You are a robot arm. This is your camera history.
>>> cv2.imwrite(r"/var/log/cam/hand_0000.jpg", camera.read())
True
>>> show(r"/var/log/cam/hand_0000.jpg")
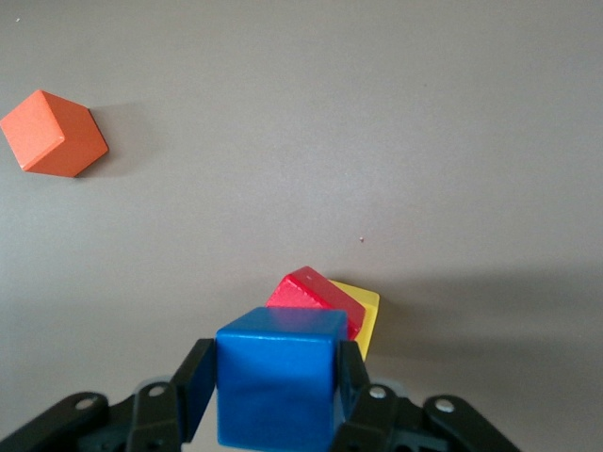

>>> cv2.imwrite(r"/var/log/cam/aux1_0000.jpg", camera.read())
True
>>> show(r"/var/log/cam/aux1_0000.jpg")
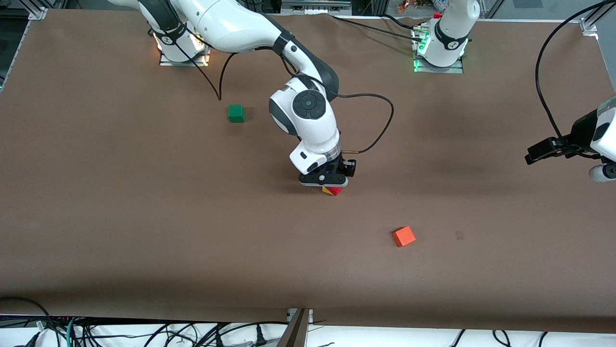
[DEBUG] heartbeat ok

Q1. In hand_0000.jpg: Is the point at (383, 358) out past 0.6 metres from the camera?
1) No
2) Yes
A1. 1

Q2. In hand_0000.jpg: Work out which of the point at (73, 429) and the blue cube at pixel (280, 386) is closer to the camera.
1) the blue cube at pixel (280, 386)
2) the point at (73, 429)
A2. 2

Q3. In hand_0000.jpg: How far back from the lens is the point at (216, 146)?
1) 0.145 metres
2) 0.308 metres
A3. 2

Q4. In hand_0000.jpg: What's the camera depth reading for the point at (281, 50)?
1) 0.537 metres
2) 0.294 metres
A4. 2

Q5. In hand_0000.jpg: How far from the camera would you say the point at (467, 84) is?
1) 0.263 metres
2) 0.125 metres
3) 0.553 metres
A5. 1

